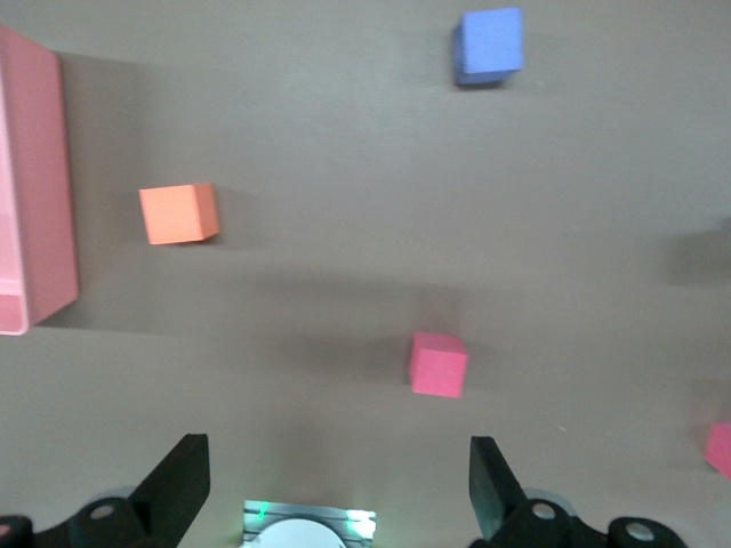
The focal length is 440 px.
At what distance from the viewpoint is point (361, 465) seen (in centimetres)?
64.1

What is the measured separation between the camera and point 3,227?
21.89 inches

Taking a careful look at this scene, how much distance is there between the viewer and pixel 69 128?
20.80 inches

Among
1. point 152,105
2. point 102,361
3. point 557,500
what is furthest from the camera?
point 557,500

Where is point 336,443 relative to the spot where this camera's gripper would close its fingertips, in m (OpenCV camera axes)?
(-0.036, 0.174, 0.469)

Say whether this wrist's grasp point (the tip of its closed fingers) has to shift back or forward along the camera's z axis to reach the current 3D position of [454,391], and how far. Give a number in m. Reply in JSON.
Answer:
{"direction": "forward", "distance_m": 0.384}

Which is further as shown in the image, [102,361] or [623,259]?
[102,361]

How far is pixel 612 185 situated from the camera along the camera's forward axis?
543 millimetres

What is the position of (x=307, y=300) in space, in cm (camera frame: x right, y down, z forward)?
(-8.0, 2.9, 58.0)

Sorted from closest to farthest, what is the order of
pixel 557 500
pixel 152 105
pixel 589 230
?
pixel 152 105 < pixel 589 230 < pixel 557 500

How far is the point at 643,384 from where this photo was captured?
60.8 centimetres

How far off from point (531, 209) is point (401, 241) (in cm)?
16.7

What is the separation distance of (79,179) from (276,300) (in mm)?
285

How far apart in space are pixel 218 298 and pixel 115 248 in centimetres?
14.4

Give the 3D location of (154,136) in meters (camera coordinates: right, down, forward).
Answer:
(-0.258, -0.172, 0.530)

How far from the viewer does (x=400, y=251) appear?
0.564 m

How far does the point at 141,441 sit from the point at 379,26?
0.636m

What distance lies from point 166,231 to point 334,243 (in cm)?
19.6

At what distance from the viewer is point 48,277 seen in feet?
1.695

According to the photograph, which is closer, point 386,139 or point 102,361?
point 386,139

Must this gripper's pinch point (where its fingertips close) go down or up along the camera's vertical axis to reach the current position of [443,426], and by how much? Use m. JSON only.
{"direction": "down", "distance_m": 0.147}

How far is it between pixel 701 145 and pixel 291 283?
20.94 inches

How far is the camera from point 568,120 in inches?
20.64

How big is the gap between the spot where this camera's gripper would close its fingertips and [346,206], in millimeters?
415

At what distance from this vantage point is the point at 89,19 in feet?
1.637

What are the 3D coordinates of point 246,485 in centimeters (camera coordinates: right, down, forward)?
(-18.2, 30.6, 65.1)

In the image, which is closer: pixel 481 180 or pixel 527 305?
pixel 481 180
